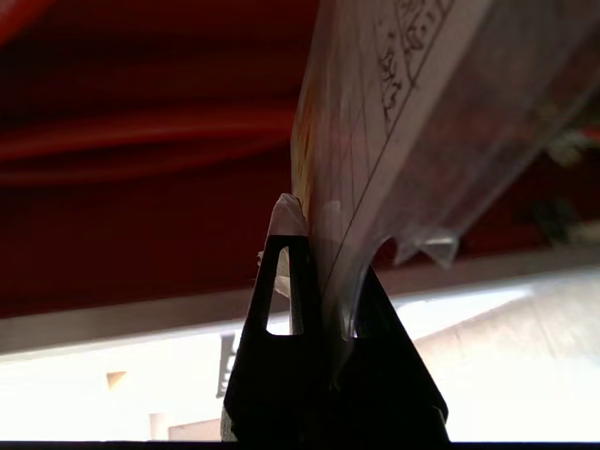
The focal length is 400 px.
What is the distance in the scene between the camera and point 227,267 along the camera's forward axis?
0.929ft

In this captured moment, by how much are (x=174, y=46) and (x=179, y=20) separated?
2.0 centimetres

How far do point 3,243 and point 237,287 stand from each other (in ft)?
0.53

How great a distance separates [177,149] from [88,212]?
7.9 cm

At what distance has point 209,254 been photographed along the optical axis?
28.6 cm

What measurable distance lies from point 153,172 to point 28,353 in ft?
0.49

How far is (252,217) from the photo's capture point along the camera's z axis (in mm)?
306

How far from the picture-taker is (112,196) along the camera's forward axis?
29.0cm

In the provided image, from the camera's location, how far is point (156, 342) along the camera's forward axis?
9.15 inches

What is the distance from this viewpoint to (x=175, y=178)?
0.31 meters

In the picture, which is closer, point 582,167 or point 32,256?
point 32,256

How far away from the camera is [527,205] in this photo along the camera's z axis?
356 millimetres

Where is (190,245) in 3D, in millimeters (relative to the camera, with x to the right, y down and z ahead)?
(-78, 15, 286)

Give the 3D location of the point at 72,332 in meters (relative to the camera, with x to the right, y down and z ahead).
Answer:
(-0.130, 0.061, 0.221)

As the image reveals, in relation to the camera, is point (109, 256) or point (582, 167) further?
point (582, 167)

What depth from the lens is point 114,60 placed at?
246mm

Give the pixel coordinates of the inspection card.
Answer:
(372,125)
